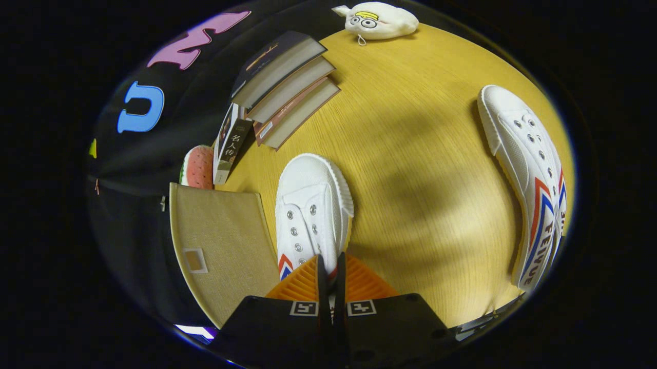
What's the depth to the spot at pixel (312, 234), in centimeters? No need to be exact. 14 cm
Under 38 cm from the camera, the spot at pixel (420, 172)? Yes
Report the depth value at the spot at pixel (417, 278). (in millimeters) 143 mm
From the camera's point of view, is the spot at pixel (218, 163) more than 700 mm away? No
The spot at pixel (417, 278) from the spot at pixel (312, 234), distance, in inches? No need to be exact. 5 in
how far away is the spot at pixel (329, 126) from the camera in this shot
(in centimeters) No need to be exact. 24 cm
